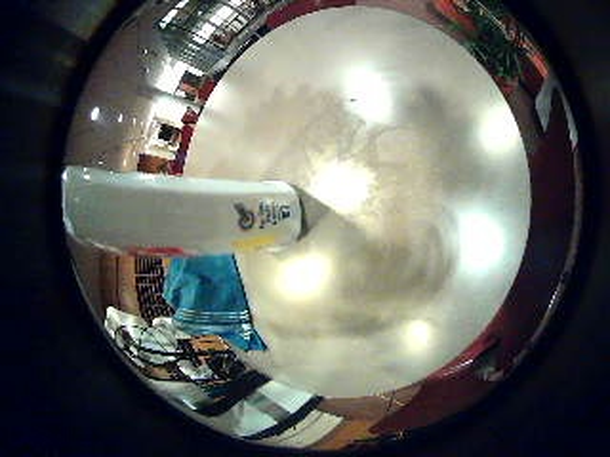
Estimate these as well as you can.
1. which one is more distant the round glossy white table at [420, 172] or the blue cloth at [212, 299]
the blue cloth
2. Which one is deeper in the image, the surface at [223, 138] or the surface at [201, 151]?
the surface at [201, 151]
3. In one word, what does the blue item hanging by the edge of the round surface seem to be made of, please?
Fabric
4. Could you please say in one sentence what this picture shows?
A fisheye view shows a white bottle-like container over a shiny, round, pale surface, with a blue cloth beside it.
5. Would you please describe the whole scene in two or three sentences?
The photo is a circular fisheye view of an indoor space, with dark corners around it. A glossy, pale round surface reflects several bright lights, and a white container with printing on it extends over it from the left. Around the edges are a blue cloth, some dark cables, a green plant and a tiled floor.
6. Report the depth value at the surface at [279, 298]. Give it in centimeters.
13.3 centimetres
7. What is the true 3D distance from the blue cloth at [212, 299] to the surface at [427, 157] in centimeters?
30.8 centimetres
